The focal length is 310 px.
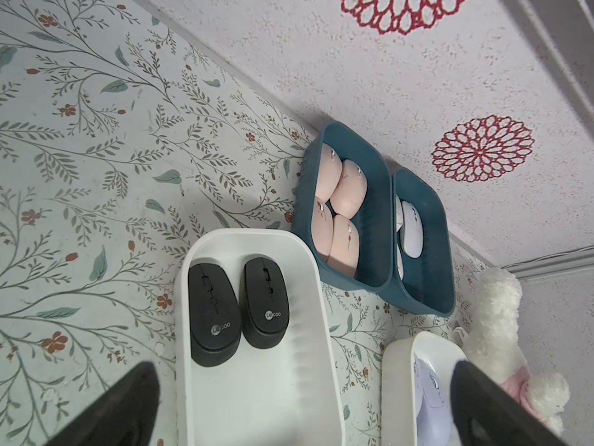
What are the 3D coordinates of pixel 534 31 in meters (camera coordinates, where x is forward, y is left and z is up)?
(0.393, -0.325, 0.244)

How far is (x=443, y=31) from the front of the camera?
0.414 m

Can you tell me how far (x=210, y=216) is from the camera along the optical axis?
0.390 meters

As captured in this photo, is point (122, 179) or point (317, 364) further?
point (317, 364)

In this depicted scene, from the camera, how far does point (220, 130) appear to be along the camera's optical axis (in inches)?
17.17

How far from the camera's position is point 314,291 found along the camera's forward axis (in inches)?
15.05

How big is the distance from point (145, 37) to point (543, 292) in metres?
1.061

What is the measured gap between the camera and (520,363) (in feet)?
1.738

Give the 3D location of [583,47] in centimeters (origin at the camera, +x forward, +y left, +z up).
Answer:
(39.8, -39.8, 22.8)

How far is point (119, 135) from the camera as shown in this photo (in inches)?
13.89

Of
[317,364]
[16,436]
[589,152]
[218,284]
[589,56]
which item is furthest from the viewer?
[589,152]

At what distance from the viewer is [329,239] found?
457 mm

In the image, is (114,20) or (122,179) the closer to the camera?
(122,179)

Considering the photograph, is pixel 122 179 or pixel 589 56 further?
pixel 589 56

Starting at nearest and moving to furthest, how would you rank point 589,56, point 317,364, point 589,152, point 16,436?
1. point 16,436
2. point 317,364
3. point 589,56
4. point 589,152

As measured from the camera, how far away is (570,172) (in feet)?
1.903

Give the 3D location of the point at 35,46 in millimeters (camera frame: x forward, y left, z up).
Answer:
(329, 278, 176)

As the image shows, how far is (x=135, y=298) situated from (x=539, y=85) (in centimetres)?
61.3

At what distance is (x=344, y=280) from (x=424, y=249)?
0.948ft

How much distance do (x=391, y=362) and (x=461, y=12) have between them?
0.471 meters

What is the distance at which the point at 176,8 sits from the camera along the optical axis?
1.499 feet

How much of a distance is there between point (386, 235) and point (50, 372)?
0.426 meters

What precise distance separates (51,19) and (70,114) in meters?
0.117
